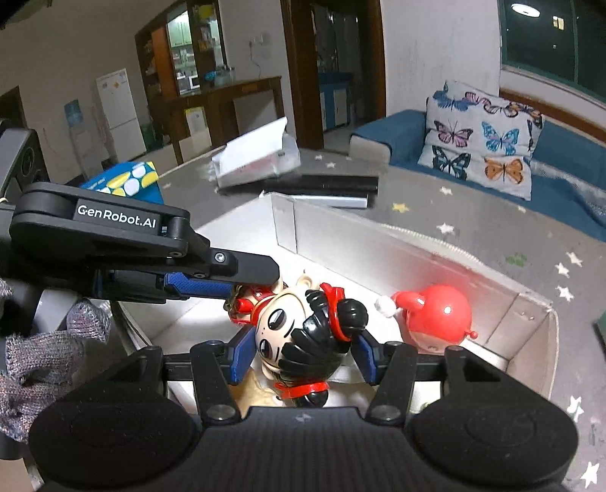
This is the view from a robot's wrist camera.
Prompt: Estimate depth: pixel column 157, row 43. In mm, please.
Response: 2769 mm.

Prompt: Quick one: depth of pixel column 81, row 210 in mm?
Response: 83 mm.

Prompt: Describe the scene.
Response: A black gripper with blue fingertips holds a small figurine with black hair and red details above an open white box. The box sits on a gray surface decorated with stars and has a shiny red figure inside it. Behind it are a blue sofa with butterfly-patterned cushions, a wooden counter and a white refrigerator.

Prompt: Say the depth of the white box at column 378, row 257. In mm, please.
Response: 232 mm.

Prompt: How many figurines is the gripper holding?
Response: The gripper is holding one figurine.

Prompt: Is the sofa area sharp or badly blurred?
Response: Fairly sharp

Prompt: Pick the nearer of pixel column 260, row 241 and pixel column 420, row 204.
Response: Pixel column 260, row 241.

